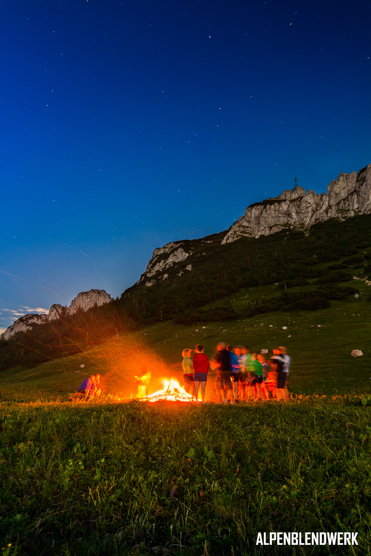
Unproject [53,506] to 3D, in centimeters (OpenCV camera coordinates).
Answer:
(-191, 330, 361)

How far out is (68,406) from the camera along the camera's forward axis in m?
8.80

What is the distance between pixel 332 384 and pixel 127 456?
1661 centimetres

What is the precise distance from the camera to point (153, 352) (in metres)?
38.1

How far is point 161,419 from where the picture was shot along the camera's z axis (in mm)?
6691

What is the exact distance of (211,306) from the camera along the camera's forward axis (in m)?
60.3

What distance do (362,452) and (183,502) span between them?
11.0ft

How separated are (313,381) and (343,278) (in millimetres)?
43858

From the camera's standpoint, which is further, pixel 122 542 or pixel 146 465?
pixel 146 465

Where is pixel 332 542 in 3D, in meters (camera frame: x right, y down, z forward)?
(1.70, 3.07, 2.90)

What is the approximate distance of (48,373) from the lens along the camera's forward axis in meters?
46.3

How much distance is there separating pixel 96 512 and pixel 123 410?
3.97 meters

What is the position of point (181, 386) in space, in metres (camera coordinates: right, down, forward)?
(-0.25, 6.28, 14.44)

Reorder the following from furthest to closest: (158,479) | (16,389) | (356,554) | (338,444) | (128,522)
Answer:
1. (16,389)
2. (338,444)
3. (158,479)
4. (128,522)
5. (356,554)

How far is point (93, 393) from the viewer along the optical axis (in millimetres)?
14531

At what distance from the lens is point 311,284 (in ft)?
184

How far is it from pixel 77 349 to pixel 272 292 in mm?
54508

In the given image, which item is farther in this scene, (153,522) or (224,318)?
(224,318)

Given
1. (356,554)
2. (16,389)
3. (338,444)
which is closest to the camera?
(356,554)

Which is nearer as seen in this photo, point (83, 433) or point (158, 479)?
point (158, 479)

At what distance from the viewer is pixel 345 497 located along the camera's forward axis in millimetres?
3553

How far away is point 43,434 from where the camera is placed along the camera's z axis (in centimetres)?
569

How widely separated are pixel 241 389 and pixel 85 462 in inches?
397
